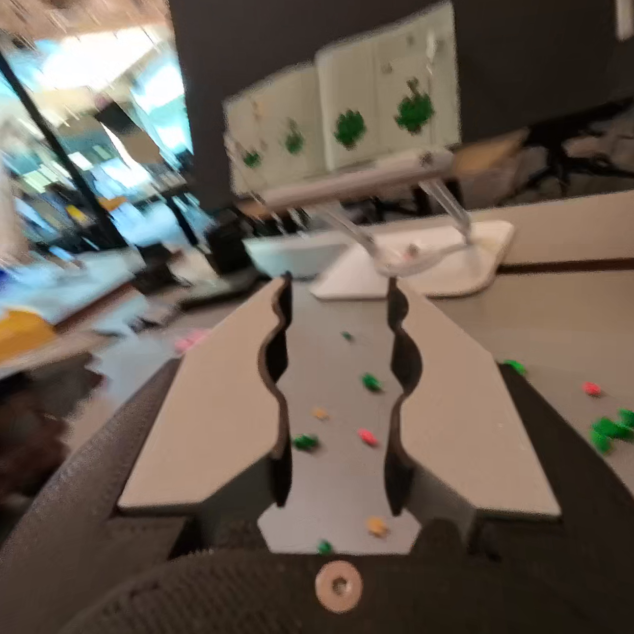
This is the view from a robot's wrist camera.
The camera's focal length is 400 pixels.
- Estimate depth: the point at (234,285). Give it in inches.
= 23.5
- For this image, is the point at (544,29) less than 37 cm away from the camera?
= Yep
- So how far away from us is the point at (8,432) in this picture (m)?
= 0.325
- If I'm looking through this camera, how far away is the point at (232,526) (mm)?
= 61
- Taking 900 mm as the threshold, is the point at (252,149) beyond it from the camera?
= Nope
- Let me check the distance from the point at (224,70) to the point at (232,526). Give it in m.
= 0.505
